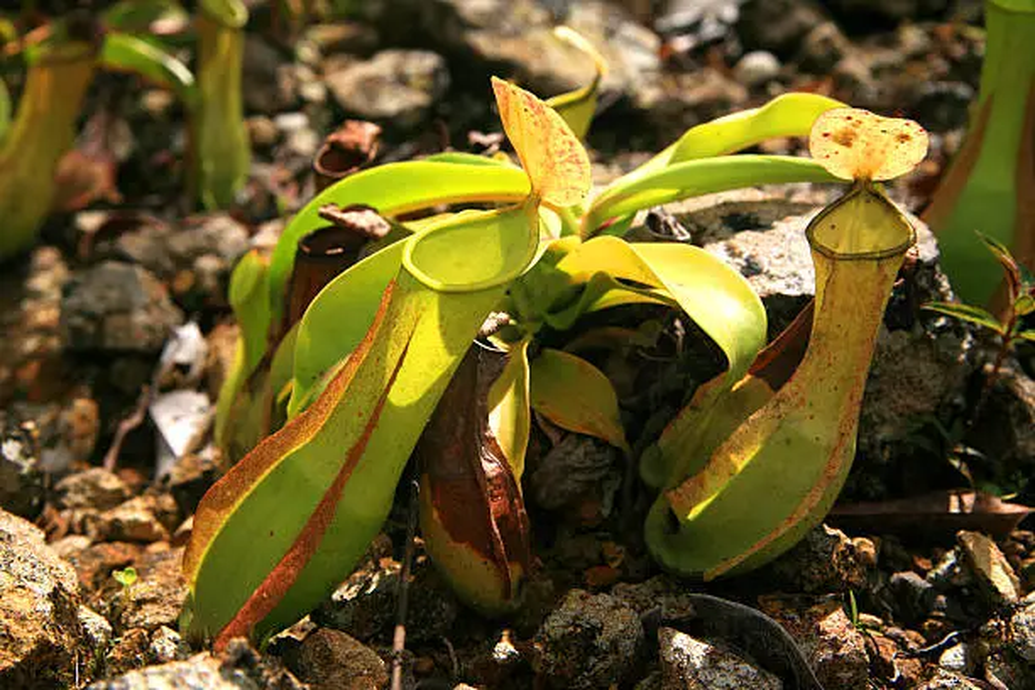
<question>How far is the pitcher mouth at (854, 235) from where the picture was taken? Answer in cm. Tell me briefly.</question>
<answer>Depth: 40.3 centimetres.</answer>
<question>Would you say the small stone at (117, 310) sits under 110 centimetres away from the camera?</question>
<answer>Yes</answer>
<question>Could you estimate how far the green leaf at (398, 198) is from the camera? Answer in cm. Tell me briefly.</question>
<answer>Depth: 46.8 centimetres.</answer>
